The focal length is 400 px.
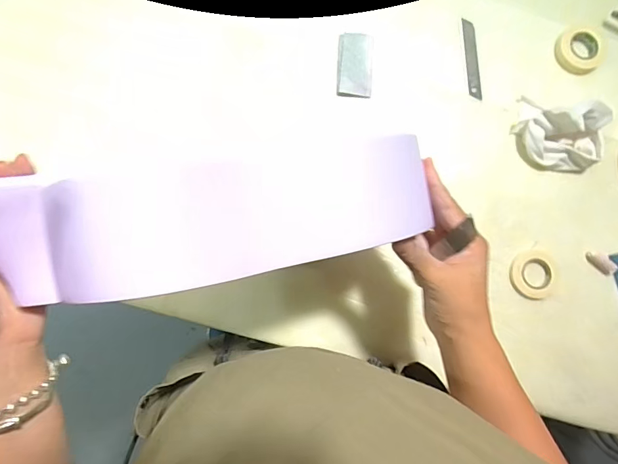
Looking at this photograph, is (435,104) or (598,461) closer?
(435,104)

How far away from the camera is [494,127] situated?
1.567 ft

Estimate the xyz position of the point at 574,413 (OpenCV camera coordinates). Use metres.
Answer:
(0.293, 0.200, 0.449)

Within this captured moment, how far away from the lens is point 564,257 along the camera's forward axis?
464mm

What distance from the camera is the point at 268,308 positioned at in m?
0.435

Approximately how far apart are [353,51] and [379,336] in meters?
0.327

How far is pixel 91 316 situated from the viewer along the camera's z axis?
2.214 ft

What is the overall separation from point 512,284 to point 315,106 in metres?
0.305

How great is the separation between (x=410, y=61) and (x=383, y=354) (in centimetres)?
34.1

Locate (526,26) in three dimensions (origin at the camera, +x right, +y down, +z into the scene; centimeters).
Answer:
(26.5, -25.0, 49.5)

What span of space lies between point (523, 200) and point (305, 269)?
0.873ft

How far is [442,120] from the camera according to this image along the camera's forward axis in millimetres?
473

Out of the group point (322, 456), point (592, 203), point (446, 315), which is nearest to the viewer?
point (322, 456)

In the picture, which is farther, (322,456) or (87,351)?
(87,351)

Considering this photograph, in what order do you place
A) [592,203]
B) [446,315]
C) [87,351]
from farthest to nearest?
[87,351] → [592,203] → [446,315]

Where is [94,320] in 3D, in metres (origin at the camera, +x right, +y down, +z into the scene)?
(-0.364, 0.150, 0.678)

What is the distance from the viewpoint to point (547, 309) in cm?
46.2

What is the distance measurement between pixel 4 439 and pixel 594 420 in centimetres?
54.1

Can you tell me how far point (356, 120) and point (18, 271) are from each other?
36.5 centimetres

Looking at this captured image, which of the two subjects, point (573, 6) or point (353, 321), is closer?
point (353, 321)

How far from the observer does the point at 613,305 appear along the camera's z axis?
0.466 metres

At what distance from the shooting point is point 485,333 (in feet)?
1.008

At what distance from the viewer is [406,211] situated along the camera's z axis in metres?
0.297
